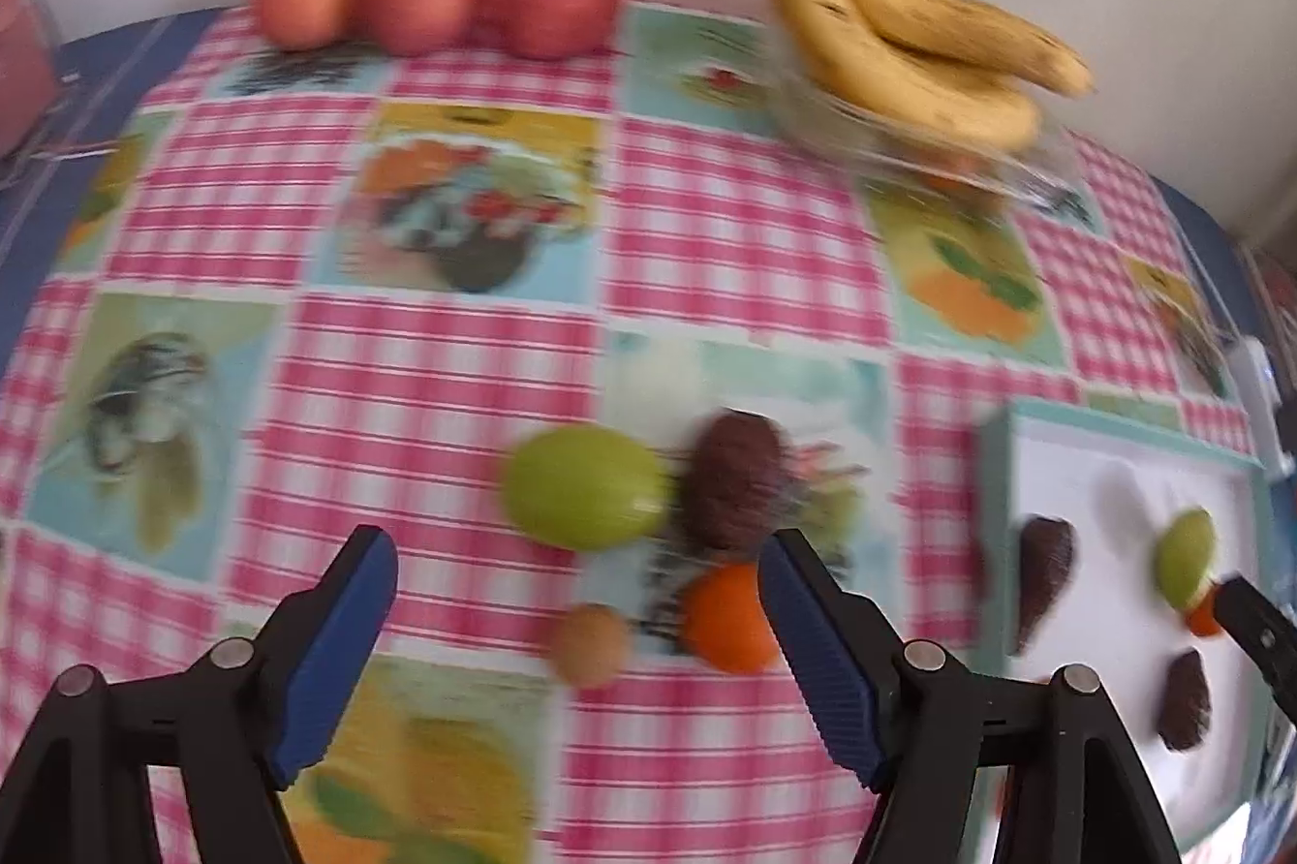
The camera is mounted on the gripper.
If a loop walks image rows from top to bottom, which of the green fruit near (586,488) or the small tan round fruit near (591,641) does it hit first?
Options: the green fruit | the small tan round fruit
the green fruit
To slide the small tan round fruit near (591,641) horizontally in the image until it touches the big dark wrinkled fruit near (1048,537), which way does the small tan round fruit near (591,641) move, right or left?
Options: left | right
right
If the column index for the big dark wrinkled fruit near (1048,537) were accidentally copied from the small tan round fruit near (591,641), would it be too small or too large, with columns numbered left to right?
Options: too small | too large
too small
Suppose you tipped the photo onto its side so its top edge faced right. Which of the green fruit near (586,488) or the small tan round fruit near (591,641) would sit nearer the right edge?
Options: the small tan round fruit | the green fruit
the green fruit
